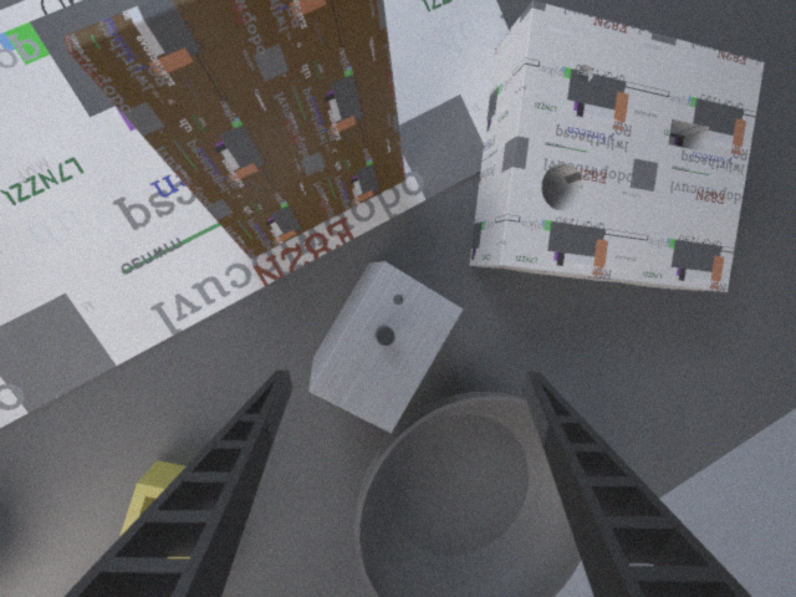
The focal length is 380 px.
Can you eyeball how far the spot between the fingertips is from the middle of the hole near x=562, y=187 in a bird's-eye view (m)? 0.14 metres
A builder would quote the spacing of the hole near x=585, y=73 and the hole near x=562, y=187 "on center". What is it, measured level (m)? 0.07 metres
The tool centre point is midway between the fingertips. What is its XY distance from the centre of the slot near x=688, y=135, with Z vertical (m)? 0.23 metres
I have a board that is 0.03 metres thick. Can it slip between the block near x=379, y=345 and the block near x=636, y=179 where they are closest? Yep
